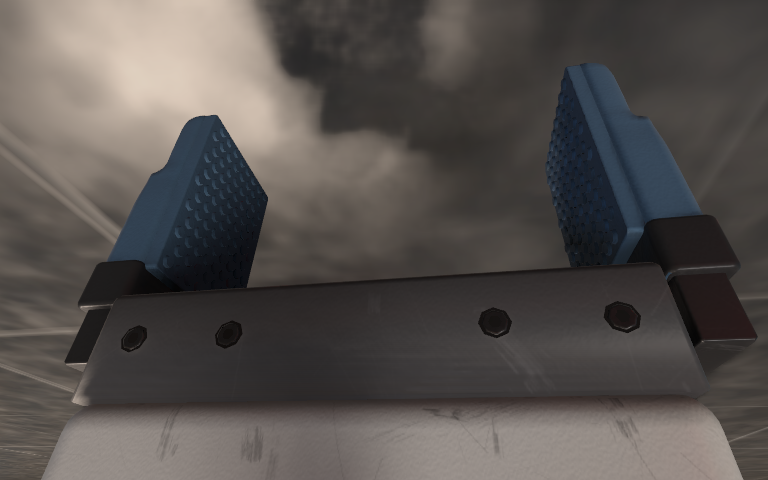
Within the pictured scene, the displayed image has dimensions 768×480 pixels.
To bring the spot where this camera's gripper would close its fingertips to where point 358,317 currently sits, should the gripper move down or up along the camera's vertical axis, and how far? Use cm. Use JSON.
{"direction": "down", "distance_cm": 4.2}

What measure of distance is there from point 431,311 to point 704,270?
0.045 metres

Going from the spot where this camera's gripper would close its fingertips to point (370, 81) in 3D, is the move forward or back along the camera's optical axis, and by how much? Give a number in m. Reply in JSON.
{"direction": "forward", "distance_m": 0.022}

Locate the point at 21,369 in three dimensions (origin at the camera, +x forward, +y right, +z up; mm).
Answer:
(455, -396, -141)

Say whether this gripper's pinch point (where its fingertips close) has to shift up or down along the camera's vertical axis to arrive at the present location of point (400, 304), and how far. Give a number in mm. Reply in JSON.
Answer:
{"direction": "down", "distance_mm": 40}

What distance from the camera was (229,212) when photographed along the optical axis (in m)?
0.123

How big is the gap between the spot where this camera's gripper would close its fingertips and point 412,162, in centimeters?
5.6

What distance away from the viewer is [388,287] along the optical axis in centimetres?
6.9

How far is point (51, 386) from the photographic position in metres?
0.510

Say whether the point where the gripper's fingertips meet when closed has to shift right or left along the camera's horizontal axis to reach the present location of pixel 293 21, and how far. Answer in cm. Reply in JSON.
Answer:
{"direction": "left", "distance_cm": 3.1}

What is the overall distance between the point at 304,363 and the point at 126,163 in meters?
0.171

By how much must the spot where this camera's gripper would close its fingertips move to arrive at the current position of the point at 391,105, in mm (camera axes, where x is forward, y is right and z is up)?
(31, 1, 22)

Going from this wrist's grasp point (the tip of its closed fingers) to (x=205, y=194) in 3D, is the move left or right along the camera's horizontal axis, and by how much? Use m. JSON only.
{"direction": "left", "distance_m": 0.050}

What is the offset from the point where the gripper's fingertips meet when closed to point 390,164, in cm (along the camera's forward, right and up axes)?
(5.6, 0.1, 0.4)

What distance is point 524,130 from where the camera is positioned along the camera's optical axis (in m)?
0.167

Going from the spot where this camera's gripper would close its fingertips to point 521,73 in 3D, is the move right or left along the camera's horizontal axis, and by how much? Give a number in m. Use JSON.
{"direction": "right", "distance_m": 0.046}

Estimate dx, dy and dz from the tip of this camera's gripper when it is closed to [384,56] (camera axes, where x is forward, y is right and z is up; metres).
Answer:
(0.014, -0.002, 0.033)

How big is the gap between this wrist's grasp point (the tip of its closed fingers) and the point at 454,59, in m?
0.042

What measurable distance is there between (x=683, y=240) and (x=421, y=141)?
11.6cm

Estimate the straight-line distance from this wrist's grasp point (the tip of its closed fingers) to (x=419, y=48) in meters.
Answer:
0.038
